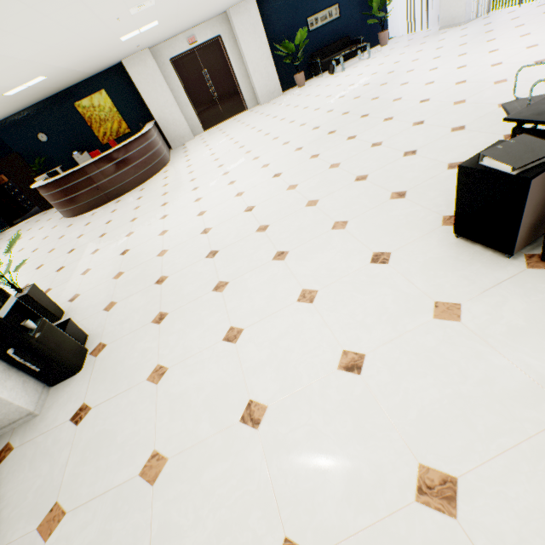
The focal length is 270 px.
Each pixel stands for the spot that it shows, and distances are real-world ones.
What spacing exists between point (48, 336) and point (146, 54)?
1056 centimetres

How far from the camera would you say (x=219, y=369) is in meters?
2.21

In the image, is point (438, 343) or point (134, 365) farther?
point (134, 365)

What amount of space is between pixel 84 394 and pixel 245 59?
38.7 feet

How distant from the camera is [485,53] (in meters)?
5.67

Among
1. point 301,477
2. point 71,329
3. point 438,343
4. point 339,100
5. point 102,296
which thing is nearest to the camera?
point 301,477

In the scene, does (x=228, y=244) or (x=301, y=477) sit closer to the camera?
(x=301, y=477)

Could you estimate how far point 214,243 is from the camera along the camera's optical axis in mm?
3816

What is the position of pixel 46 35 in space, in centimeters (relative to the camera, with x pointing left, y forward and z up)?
(346, 417, 363)

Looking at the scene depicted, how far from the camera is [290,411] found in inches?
69.5

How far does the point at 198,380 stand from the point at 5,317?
185 cm

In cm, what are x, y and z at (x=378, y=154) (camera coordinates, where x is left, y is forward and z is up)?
(-156, 402, 174)

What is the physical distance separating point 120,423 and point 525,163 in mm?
3344

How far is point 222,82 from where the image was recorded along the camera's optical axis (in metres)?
10.7

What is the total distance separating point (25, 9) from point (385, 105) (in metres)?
5.69

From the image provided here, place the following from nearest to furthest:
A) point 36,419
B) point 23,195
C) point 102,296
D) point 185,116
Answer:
point 36,419 < point 102,296 < point 185,116 < point 23,195

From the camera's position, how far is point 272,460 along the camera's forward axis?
5.24 feet

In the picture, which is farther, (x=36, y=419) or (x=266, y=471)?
(x=36, y=419)

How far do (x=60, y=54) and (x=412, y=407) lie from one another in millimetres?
8085

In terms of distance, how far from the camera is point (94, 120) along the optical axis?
10.0 meters

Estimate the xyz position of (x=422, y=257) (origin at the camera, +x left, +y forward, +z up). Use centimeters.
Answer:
(-127, 230, 13)

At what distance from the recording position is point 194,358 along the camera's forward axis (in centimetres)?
240

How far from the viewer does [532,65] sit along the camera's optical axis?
2572mm
